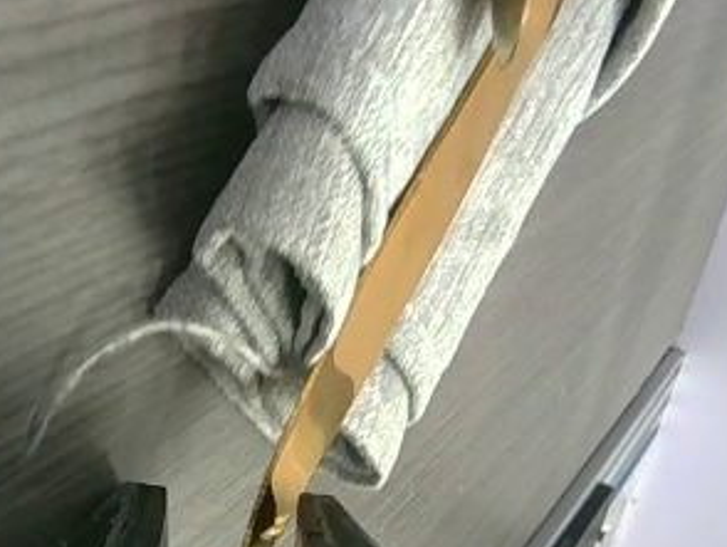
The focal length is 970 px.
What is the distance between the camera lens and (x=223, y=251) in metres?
0.129

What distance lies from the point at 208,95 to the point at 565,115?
0.094 metres

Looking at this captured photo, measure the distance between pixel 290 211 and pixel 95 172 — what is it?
0.025 metres

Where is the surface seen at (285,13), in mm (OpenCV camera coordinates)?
(-12, -37, 143)

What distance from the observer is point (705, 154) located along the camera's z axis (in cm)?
54.3

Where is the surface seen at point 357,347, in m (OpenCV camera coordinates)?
(-0.001, 0.012, 0.154)

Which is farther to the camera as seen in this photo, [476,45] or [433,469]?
[433,469]

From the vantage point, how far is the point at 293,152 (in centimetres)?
12.7

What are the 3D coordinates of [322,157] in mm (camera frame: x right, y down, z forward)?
(-6, -15, 128)

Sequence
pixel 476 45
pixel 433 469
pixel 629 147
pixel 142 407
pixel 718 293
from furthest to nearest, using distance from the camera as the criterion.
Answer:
pixel 718 293, pixel 629 147, pixel 433 469, pixel 476 45, pixel 142 407

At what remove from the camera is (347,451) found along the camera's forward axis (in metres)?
0.168

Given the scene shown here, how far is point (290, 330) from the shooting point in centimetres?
14.0

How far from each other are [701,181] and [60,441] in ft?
1.612

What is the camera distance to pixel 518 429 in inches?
14.61

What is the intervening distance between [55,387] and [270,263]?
0.033 meters

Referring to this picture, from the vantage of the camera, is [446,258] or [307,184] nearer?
[307,184]

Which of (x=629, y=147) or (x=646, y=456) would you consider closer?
(x=629, y=147)

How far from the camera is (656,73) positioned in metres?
0.366

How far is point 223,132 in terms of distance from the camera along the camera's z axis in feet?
0.453

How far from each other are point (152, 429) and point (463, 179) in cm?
6.9

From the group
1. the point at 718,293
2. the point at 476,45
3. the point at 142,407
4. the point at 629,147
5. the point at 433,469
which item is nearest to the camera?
the point at 142,407

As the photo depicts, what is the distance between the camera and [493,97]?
0.174m

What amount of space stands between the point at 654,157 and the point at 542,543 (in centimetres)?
22.3
